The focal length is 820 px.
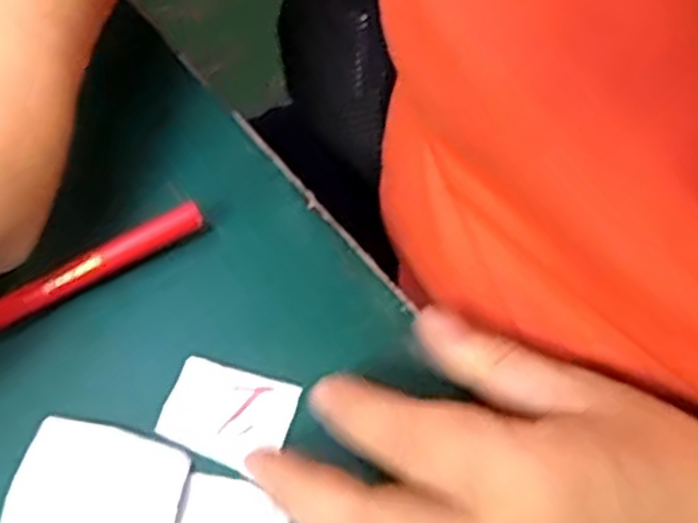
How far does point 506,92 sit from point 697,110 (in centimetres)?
5.2

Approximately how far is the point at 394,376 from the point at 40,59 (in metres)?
0.152

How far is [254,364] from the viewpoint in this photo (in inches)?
11.26

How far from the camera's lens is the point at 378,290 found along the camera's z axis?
29.7 centimetres

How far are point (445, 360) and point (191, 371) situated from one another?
0.089 metres

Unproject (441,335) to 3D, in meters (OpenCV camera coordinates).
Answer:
(0.029, 0.023, 0.255)

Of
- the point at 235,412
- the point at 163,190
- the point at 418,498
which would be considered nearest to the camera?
the point at 418,498

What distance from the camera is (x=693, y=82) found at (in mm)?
190

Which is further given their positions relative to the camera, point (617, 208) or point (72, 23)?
point (72, 23)

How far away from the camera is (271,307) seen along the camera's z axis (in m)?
0.294

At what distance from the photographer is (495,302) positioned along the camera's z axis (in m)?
0.287

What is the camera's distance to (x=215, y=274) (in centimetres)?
29.8

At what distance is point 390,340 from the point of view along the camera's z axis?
288mm

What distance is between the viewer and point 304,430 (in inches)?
10.84

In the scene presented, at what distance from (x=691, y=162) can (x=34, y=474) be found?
0.217 metres

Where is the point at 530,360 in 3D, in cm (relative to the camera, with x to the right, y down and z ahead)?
(5.3, 2.9, 24.1)

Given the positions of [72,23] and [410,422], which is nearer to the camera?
[410,422]

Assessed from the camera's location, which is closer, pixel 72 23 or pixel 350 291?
pixel 72 23

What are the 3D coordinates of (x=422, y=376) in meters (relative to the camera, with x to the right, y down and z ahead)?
(0.025, 0.039, 0.279)

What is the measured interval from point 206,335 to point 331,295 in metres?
0.046

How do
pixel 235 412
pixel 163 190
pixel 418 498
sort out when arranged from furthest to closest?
pixel 163 190
pixel 235 412
pixel 418 498

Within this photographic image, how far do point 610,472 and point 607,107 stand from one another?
3.59 inches

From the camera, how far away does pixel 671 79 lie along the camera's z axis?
0.633 ft
